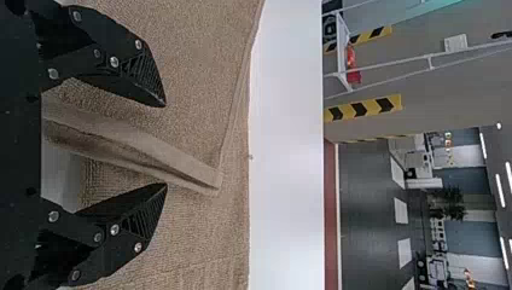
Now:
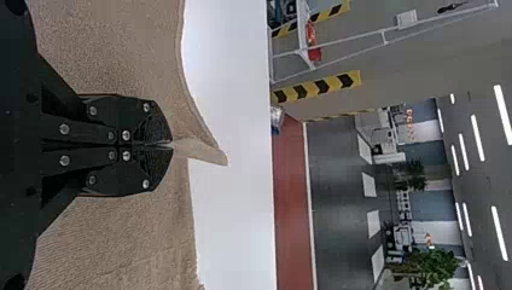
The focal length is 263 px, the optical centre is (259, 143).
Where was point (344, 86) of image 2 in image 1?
[383, 110]
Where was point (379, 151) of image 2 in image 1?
[413, 175]
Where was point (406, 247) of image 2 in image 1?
[441, 281]
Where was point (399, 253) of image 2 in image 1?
[432, 287]
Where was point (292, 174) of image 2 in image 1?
hidden
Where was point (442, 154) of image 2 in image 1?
[484, 181]
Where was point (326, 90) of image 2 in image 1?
[364, 113]
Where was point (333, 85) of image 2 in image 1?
[372, 108]
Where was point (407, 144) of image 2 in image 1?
[444, 168]
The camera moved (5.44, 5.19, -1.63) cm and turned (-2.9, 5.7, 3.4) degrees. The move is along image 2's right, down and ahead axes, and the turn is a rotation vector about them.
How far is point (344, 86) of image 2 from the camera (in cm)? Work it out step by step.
Match in image 1: (383, 110)
Lens distortion: small
Corrected for the turn = (383, 110) rotated by (2.9, -5.7, -3.4) degrees = (351, 92)
Parallax in x = 351 − 344 = 7 px, too small to triangulate
Depth by eye ≈ 207.6 cm
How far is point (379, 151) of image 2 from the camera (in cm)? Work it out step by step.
Match in image 1: (413, 175)
Lens distortion: small
Corrected for the turn = (413, 175) rotated by (2.9, -5.7, -3.4) degrees = (380, 152)
Parallax in x = 380 − 379 = 1 px, too small to triangulate
Depth by eye ≈ 834.6 cm
